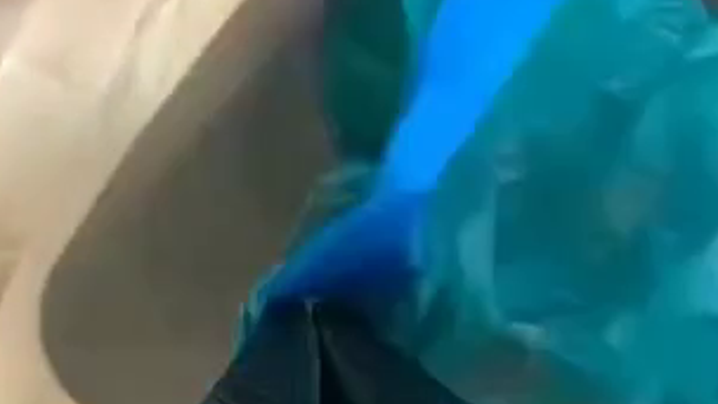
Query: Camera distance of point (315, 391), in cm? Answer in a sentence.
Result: Relative to the camera, point (315, 391) sits at a depth of 7.7 cm.
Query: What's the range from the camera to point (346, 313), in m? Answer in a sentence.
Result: The distance between the lens and point (346, 313) is 0.102 m.
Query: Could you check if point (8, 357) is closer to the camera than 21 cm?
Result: no
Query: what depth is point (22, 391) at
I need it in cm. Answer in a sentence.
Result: The range from the camera to point (22, 391) is 27.3 cm.
